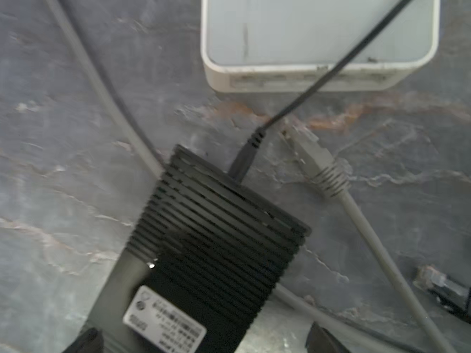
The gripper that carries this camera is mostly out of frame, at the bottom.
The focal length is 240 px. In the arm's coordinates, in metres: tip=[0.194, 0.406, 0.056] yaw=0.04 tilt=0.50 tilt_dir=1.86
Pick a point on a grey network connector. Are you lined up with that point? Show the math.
Grey network connector: at (318, 166)
Where the gripper would land: (207, 319)
Offset right in the image ≈ 0.057 m
Offset up in the image ≈ 0.070 m
Image right, in the arm's axes = (cos(yaw), sin(yaw)) = (cos(0.04), sin(0.04)) = (0.999, 0.040)
Image up, in the arm's axes = (-sin(yaw), cos(yaw)) = (-0.040, 0.999)
Move = offset right × image right + offset up × image up = 0.057 × (0.999, 0.040) + 0.070 × (-0.040, 0.999) = (0.054, 0.072) m
New position = tip + move = (0.194, 0.406) + (0.054, 0.072) = (0.248, 0.478) m
Length of the move = √(0.054² + 0.072²) = 0.090 m
Lined up (within 0.02 m)? 0.090 ≥ 0.02, so no
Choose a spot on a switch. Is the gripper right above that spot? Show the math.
Switch: at (211, 254)
Where the gripper would land: (207, 319)
Offset right in the image ≈ 0.002 m
Offset up in the image ≈ 0.029 m
Image right, in the arm's axes = (cos(yaw), sin(yaw)) = (cos(0.04), sin(0.04)) = (0.999, 0.040)
Image up, in the arm's axes = (-sin(yaw), cos(yaw)) = (-0.040, 0.999)
Move = offset right × image right + offset up × image up = 0.002 × (0.999, 0.040) + 0.029 × (-0.040, 0.999) = (0.001, 0.029) m
New position = tip + move = (0.194, 0.406) + (0.001, 0.029) = (0.195, 0.435) m
Length of the move = √(0.001² + 0.029²) = 0.029 m
Lined up (within 0.02 m)? 0.029 ≥ 0.02, so no
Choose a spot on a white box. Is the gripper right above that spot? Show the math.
White box: at (318, 44)
Where the gripper would land: (207, 319)
Offset right in the image ≈ 0.051 m
Offset up in the image ≈ 0.118 m
Image right, in the arm's axes = (cos(yaw), sin(yaw)) = (cos(0.04), sin(0.04)) = (0.999, 0.040)
Image up, in the arm's axes = (-sin(yaw), cos(yaw)) = (-0.040, 0.999)
Move = offset right × image right + offset up × image up = 0.051 × (0.999, 0.040) + 0.118 × (-0.040, 0.999) = (0.046, 0.120) m
New position = tip + move = (0.194, 0.406) + (0.046, 0.120) = (0.240, 0.526) m
Length of the move = √(0.046² + 0.120²) = 0.129 m
Lined up (within 0.02 m)? 0.129 ≥ 0.02, so no
